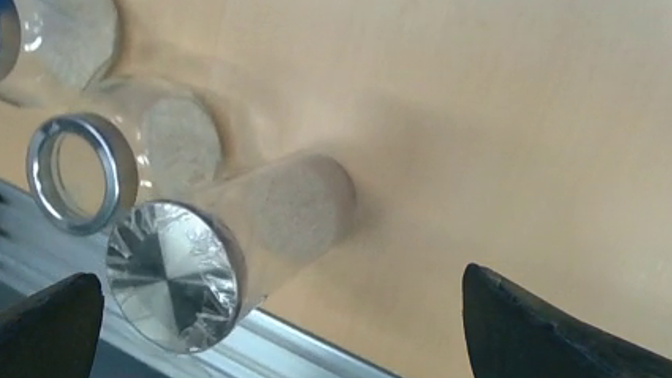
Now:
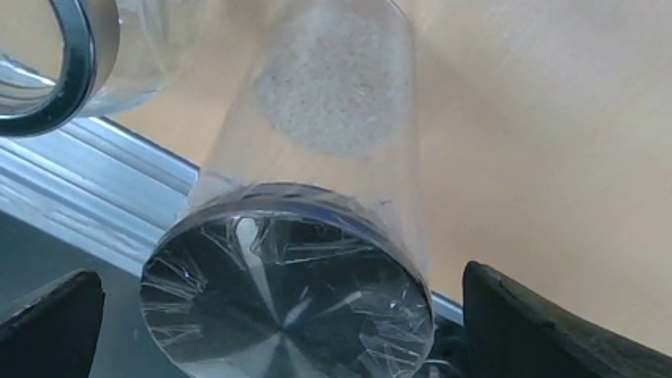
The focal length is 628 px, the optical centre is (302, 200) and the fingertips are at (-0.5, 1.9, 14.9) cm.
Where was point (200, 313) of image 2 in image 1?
[131, 276]
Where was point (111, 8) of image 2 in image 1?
[134, 171]
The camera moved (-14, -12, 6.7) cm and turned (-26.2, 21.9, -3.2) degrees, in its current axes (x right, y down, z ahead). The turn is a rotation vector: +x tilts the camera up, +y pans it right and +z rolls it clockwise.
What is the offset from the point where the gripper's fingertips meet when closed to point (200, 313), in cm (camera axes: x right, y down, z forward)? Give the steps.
In image 1: (131, 276)
Lens distortion: small
Without the rotation = (131, 276) rotated by (26.2, -21.9, 3.2) degrees = (-196, -61)
Shift in x = -196 - 200 = -396 px
Pixels from centre = -196 - 302 = -498 px
Depth = (focal length · move right - pixels from centre · move ahead) / shift = (628 · (-14) - (-498) · 6.7) / (-396) = (-8792 - (-3336.6)) / (-396) = -5455.4 / (-396) = 13.8 cm
Right of the camera = (x - centre x) · depth / focal length = (200 - 302) · 13.8 / 628 = -2.2 cm
Down from the camera = (y - centre y) · depth / focal length = (313 - 200) · 13.8 / 628 = 2.5 cm
Offset = (right, down, depth) - fingertips = (-2.2, 2.5, 13.8) - (-0.5, 1.9, 14.9) = (-1.7, 0.6, -1.1) cm
Between the fingers? yes
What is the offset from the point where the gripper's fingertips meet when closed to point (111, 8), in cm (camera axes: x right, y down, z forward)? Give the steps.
In image 1: (134, 171)
Lens distortion: small
Without the rotation = (134, 171) rotated by (26.2, -21.9, 3.2) degrees = (-220, -220)
Shift in x = -220 - 111 = -331 px
Pixels from centre = -220 - 302 = -522 px
Depth = (focal length · move right - pixels from centre · move ahead) / shift = (628 · (-14) - (-522) · 6.7) / (-331) = (-8792 - (-3497.4)) / (-331) = -5294.6 / (-331) = 16.0 cm
Right of the camera = (x - centre x) · depth / focal length = (111 - 302) · 16.0 / 628 = -4.9 cm
Down from the camera = (y - centre y) · depth / focal length = (8 - 200) · 16.0 / 628 = -4.9 cm
Offset = (right, down, depth) - fingertips = (-4.9, -4.9, 16.0) - (-0.5, 1.9, 14.9) = (-4.4, -6.8, 1.1) cm
Between the fingers? no
